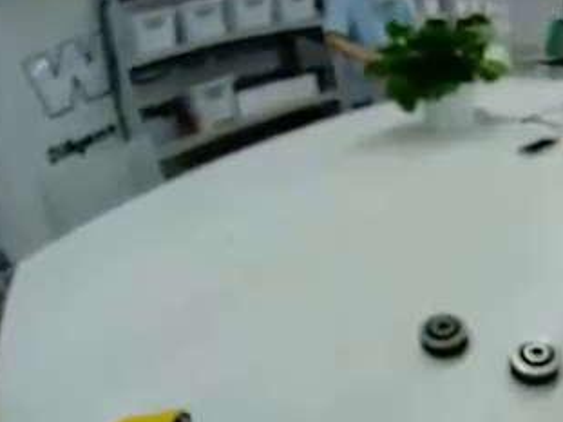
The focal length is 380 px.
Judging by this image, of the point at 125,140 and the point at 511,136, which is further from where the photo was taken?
the point at 125,140

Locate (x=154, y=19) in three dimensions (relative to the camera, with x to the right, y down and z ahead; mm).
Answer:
(-792, -1056, 1922)

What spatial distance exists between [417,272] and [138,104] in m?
2.602

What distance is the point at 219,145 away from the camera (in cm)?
289.0

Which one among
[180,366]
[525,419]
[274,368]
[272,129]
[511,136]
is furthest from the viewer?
[272,129]

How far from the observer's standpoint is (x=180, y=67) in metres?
2.638

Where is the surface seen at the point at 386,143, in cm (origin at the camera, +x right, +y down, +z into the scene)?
(26.0, -17.2, 94.0)

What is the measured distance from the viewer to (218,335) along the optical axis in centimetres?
41.4

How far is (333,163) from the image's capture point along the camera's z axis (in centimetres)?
88.8

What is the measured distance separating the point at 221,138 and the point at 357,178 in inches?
89.37

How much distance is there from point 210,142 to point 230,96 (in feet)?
1.551

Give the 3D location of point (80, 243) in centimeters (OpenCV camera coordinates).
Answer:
(-52.1, 7.0, 88.3)

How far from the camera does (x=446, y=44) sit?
795 mm

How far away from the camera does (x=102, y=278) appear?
65.0cm

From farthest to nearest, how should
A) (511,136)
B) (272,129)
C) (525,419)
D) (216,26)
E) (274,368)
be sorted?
(272,129) > (216,26) > (511,136) > (274,368) > (525,419)

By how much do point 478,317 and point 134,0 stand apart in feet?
9.215

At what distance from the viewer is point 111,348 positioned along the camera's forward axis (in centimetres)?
44.5

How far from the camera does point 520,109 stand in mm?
1008

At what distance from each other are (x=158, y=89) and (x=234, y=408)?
2663 millimetres

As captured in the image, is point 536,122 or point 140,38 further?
point 140,38

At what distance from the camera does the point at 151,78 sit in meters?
2.554

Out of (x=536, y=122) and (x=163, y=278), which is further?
(x=536, y=122)

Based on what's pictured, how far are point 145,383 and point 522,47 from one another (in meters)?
5.440
